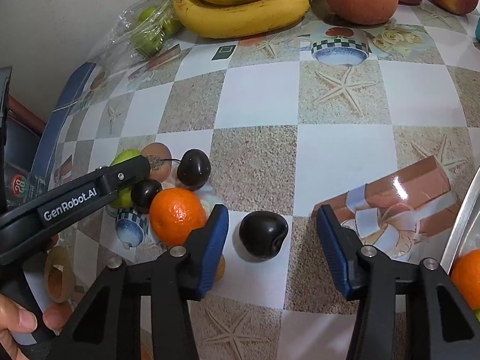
**Estimate the dark plum near [263, 237]'s real width, not how big it looks in the image. No need to be exact. Don't use digits.**
Three centimetres.

**Checking: how far is the dark plum near [263, 237] from my camera right now? No need to be exact. Don't use digits.**
Eleven centimetres.

**What's the range from the camera to the mandarin near [177, 215]? No need to be exact. Don't use digits.**
Twelve centimetres.

